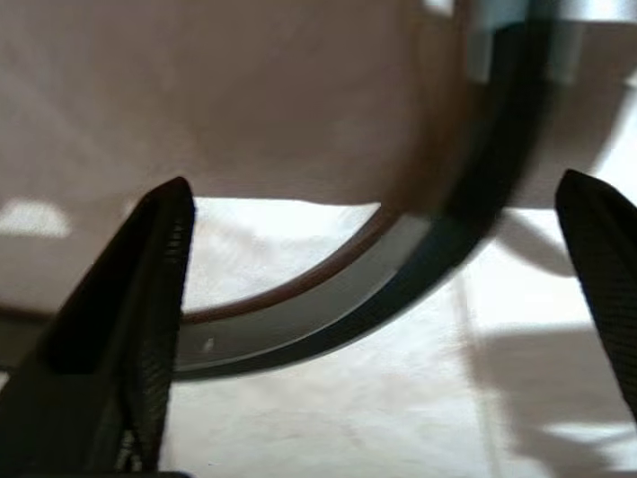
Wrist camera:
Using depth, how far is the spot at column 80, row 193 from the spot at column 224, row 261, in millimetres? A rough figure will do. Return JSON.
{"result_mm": 48}
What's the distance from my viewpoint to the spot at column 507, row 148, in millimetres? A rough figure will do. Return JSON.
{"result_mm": 141}
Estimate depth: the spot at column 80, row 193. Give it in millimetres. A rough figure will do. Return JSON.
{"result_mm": 171}
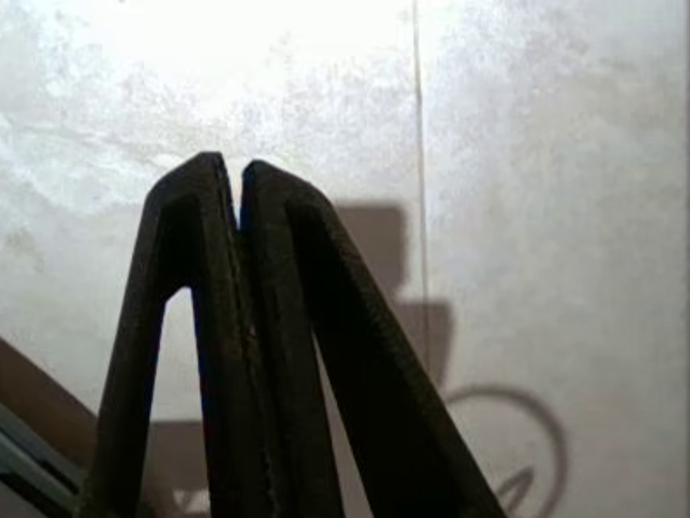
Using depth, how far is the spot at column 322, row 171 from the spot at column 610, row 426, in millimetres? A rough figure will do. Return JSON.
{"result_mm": 264}
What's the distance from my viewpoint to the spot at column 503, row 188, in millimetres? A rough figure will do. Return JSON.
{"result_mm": 784}
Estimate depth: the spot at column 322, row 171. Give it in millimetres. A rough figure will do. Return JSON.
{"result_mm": 762}
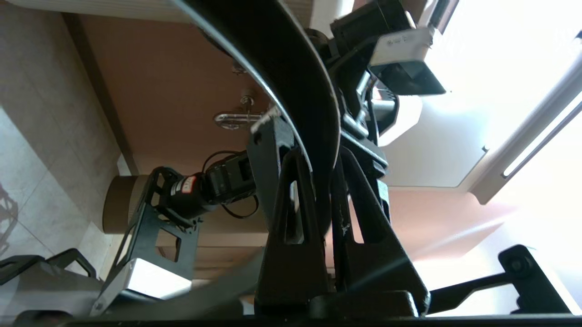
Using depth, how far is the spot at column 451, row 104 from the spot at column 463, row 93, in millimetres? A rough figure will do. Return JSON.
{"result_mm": 61}
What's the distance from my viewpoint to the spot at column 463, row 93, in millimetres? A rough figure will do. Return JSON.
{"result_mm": 1273}
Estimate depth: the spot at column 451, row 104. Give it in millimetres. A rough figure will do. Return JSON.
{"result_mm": 1311}
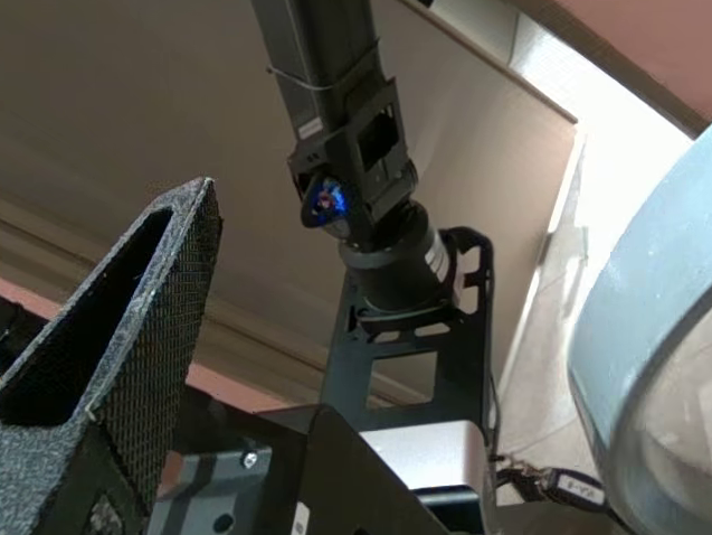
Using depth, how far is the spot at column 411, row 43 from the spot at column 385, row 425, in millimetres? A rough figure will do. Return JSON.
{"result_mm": 863}
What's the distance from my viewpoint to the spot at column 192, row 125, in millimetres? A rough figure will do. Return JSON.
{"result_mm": 1061}
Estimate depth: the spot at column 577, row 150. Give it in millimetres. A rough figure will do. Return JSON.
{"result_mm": 1410}
